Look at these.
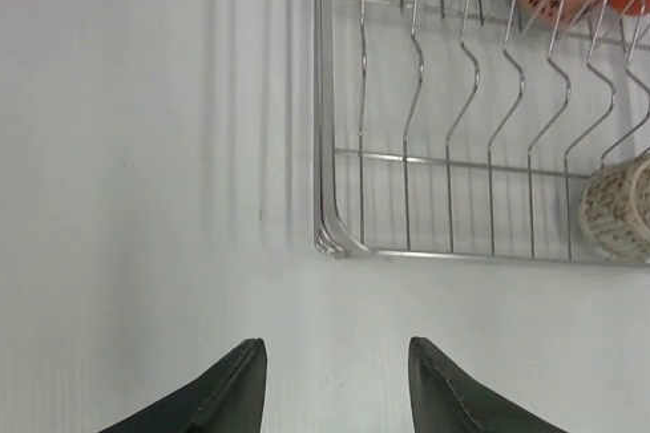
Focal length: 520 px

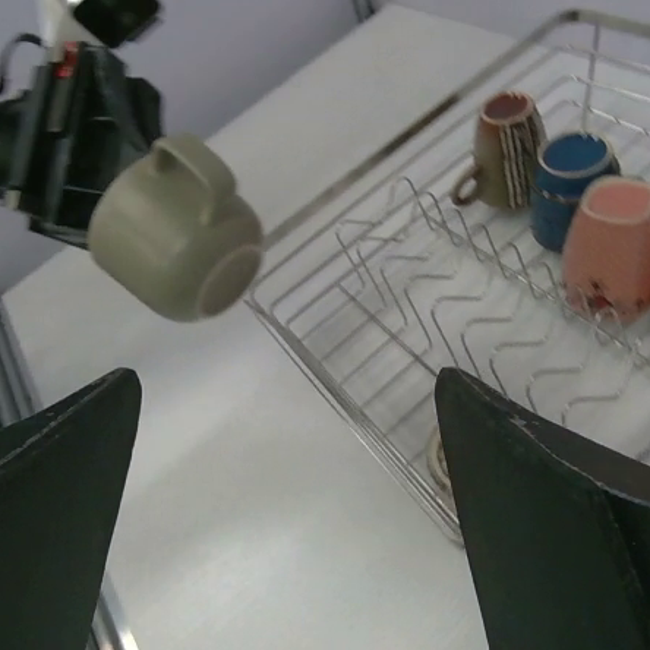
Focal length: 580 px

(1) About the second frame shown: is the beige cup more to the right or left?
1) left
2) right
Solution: 1) left
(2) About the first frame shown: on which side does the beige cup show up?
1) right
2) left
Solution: 1) right
